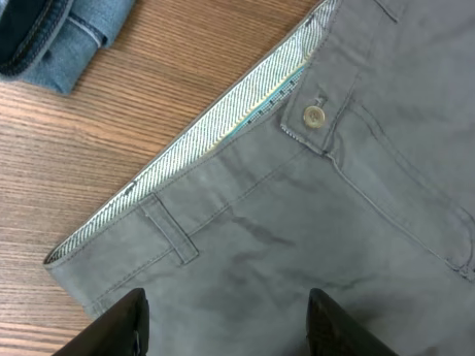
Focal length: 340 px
1. how far sideways is the button at [313, 114] from the tool tip
Roughly is fine.
Right: 6 cm
2. How far the fingers are from the grey cloth at [388, 207]? Roughly is fine.
~21 cm
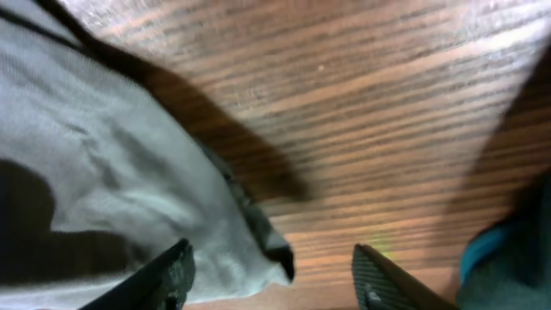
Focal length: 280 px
3. how far sideways is the grey cloth at [115, 189] from the tool tip
Roughly is fine.
Left: 5 cm
